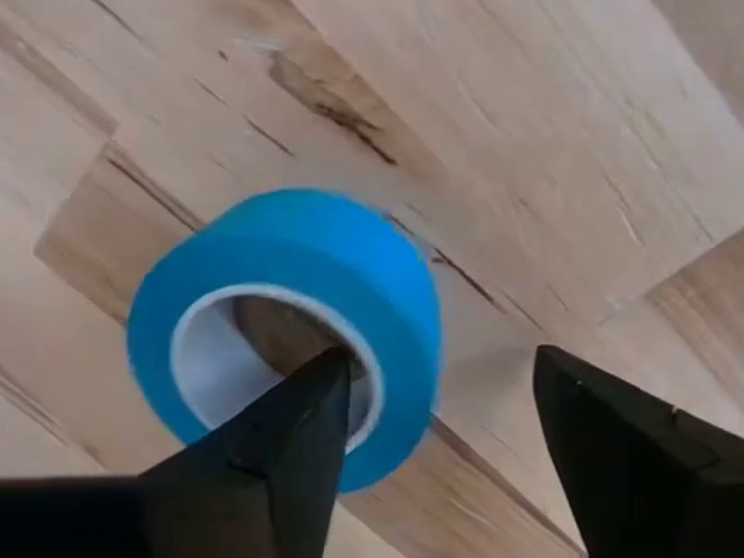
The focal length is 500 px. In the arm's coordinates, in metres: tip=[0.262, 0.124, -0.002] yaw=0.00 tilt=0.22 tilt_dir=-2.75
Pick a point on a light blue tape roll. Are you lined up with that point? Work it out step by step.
Light blue tape roll: at (296, 247)
Going straight down, the gripper lands at: (449, 367)
Error right in the picture ~ -0.027 m
Error up in the picture ~ 0.031 m
Picture right, in the arm's axes = (cos(yaw), sin(yaw)) = (cos(0.00), sin(0.00)) = (1.000, 0.000)
Picture up, in the arm's axes = (-sin(yaw), cos(yaw)) = (0.000, 1.000)
Move = error right * picture right + error up * picture up = -0.027 * (1.000, 0.000) + 0.031 * (0.000, 1.000) = (-0.027, 0.031) m
New position = tip + move = (0.262, 0.124) + (-0.027, 0.031) = (0.235, 0.155) m
Distance to move = sqrt((-0.027)**2 + 0.031**2) = 0.041 m
Lined up (within 0.02 m)? 0.041 >= 0.02, so no
